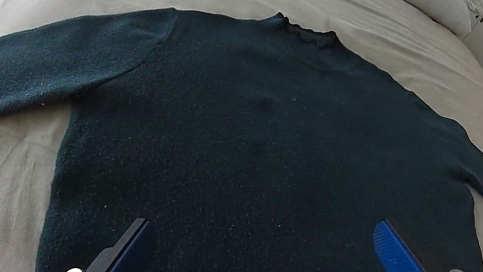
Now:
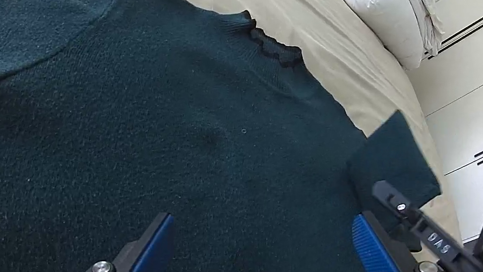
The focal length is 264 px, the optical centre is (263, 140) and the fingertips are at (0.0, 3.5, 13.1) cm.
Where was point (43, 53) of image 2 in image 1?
[129, 65]
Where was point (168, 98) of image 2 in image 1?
[227, 81]
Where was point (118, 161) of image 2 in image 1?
[194, 122]
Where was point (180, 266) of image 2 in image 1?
[246, 192]
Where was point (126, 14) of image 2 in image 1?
[183, 33]
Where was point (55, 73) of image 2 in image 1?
[141, 76]
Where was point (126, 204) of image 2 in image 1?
[203, 149]
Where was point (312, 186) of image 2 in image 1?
[364, 137]
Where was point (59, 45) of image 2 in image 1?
[140, 59]
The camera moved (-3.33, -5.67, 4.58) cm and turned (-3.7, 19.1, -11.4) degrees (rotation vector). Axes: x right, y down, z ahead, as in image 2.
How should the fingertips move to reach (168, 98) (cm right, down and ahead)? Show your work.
In image 1: (227, 81)
Lens distortion: small
Without the rotation = (227, 81) rotated by (3.7, -19.1, 11.4) degrees = (145, 39)
Disparity in y = 39 - 98 = -59 px
Pixels from centre = 39 - 140 = -101 px
Depth = (focal length * move down - pixels from centre * move ahead) / disparity = (264 * (-5.67) - (-101) * 4.58) / (-59) = (-1496.88 - (-462.58)) / (-59) = -1034.3 / (-59) = 17.5 cm
Right of the camera ≈ -6.6 cm
Down from the camera ≈ -3.0 cm
Offset = (right, down, depth) - fingertips = (-6.6, -3.0, 17.5) - (0.0, 3.5, 13.1) = (-6.6, -6.5, 4.4) cm
Between the fingers? no
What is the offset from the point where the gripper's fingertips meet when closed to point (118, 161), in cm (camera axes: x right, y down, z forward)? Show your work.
In image 1: (194, 122)
Lens distortion: noticeable, but triangulation still works here
Without the rotation = (194, 122) rotated by (3.7, -19.1, 11.4) degrees = (94, 75)
Disparity in y = 75 - 161 = -86 px
Pixels from centre = 75 - 140 = -65 px
Depth = (focal length * move down - pixels from centre * move ahead) / disparity = (264 * (-5.67) - (-65) * 4.58) / (-86) = (-1496.88 - (-297.7)) / (-86) = -1199.18 / (-86) = 13.9 cm
Right of the camera ≈ -8.5 cm
Down from the camera ≈ 1.2 cm
Offset = (right, down, depth) - fingertips = (-8.5, 1.2, 13.9) - (0.0, 3.5, 13.1) = (-8.5, -2.3, 0.8) cm
Between the fingers? no
